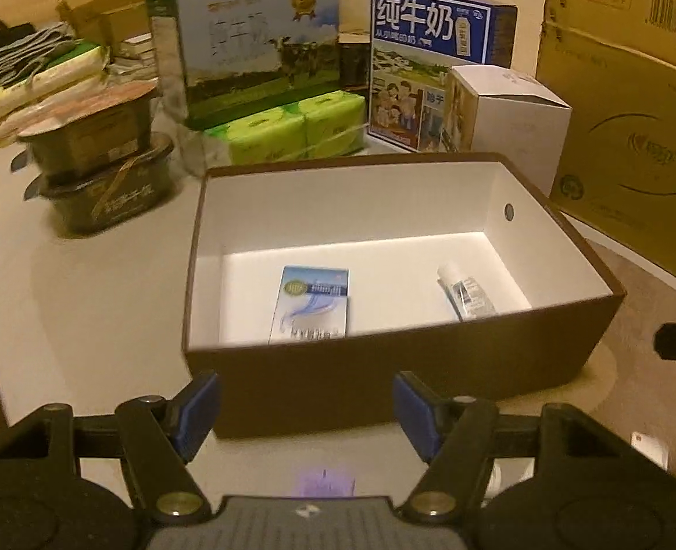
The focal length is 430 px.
The picture puts the surface at (72,371) at a depth of 0.368 meters.
Looking through the camera, the surface at (119,59) is about 1.121 meters away.
Weighing the surface at (324,91) against the surface at (671,219) for camera distance, the nearer is the surface at (671,219).
Along the camera's viewing axis, the surface at (472,477) is 0.068 meters out.
From where the picture was taken, the surface at (503,240) is about 0.508 meters away.
